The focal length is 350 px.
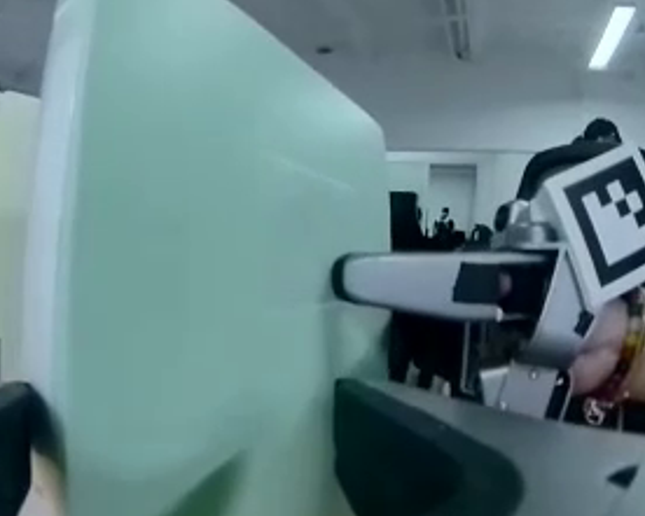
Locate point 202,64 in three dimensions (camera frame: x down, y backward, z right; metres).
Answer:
(-0.058, -0.090, -0.032)

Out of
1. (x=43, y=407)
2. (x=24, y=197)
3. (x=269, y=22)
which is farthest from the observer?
(x=269, y=22)

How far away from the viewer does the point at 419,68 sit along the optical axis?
4688 millimetres

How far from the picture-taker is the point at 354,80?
16.023 feet

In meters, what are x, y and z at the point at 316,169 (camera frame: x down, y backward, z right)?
(-0.035, -0.140, -0.001)

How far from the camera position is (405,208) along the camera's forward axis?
115.4 cm

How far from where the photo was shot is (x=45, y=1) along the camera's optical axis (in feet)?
7.982

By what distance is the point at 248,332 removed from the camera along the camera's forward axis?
0.350 feet

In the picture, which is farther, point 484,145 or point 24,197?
point 484,145

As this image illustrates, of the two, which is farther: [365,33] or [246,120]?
[365,33]

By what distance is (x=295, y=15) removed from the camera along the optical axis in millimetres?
3676

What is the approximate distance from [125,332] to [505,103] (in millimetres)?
5468

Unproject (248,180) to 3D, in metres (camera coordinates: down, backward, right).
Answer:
(-0.024, -0.106, -0.022)

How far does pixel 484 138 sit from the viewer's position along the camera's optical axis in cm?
467.9

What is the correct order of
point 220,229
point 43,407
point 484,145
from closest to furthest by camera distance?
point 43,407 < point 220,229 < point 484,145

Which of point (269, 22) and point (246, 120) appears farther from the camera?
point (269, 22)

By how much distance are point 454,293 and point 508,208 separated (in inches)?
3.93

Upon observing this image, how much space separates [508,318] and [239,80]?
0.503 feet

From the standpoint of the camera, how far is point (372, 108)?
4946 millimetres

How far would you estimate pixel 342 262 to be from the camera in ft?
0.524

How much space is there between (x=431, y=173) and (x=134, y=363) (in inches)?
234.37

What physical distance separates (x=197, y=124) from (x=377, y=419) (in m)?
0.088

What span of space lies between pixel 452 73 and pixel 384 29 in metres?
1.146
